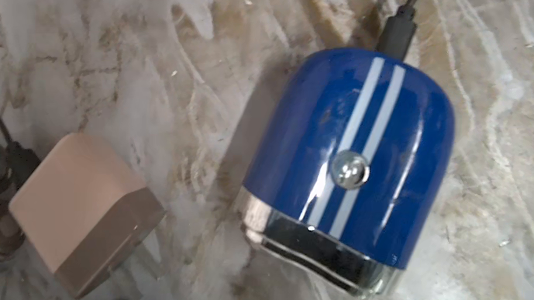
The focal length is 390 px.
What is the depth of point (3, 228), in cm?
15.3
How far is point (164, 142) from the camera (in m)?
0.162
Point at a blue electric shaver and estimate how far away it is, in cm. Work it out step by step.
Location: (346, 173)
Opposite edges: (304, 268), (398, 60)
Size in the image = sqrt((398 - 304)^2 + (268 - 60)^2) = 228 px
True size ≈ 6.4 cm
Depth = focal length * true size / size in the image = 390 * 6.4 / 228 = 10.9 cm
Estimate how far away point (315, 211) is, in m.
0.114
